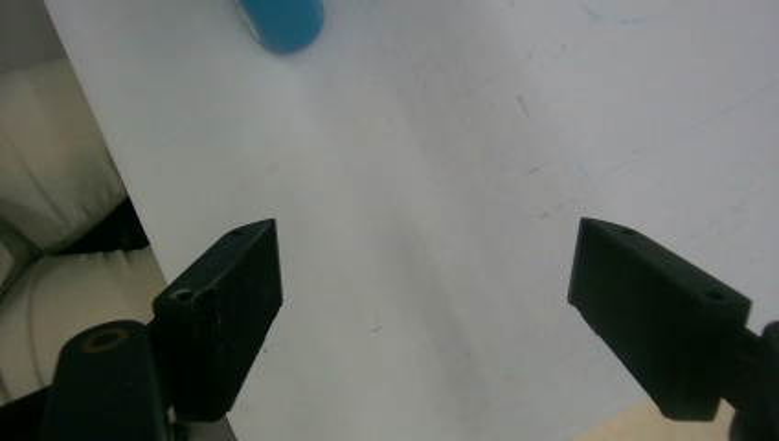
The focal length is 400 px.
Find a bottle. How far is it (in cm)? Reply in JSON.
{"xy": [285, 22], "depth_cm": 20.8}
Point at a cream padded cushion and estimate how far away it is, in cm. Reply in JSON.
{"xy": [61, 182], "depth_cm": 39.9}
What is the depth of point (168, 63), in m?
0.25
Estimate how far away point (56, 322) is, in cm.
34.7
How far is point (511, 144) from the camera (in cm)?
23.6
